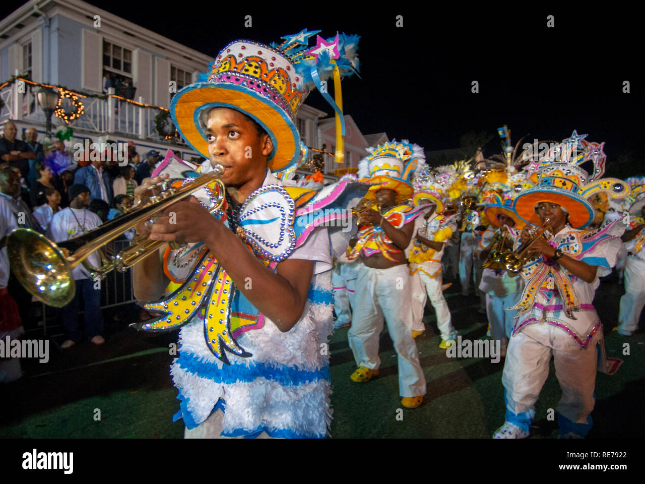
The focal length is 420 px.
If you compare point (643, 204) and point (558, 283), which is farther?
point (643, 204)

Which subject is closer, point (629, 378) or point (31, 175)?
point (629, 378)

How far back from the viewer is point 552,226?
11.9 feet

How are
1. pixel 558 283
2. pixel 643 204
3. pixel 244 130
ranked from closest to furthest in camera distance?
pixel 244 130 < pixel 558 283 < pixel 643 204

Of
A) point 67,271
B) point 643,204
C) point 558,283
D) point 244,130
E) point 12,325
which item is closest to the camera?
point 67,271

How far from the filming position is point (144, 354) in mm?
5609

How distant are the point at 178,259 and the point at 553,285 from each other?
10.3 ft

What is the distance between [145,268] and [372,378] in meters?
3.79

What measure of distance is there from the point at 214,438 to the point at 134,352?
453 cm

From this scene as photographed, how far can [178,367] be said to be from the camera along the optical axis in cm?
189

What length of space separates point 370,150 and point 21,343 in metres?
5.01

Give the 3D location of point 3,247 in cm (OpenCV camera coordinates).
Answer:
(-336, 6, 440)

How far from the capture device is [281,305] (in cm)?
147

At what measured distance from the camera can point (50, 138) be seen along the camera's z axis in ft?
28.4

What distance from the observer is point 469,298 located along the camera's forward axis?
10.2m

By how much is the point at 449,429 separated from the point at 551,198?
7.43 feet

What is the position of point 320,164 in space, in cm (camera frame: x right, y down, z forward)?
(-7, -319, 1703)

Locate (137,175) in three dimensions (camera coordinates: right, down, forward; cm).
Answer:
(-406, -146, 916)

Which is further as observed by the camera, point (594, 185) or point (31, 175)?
point (31, 175)

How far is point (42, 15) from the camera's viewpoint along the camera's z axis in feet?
42.5

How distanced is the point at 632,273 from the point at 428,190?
376 cm

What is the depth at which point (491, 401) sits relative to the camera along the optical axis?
4386 millimetres

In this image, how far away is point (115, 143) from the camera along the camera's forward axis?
11.9m
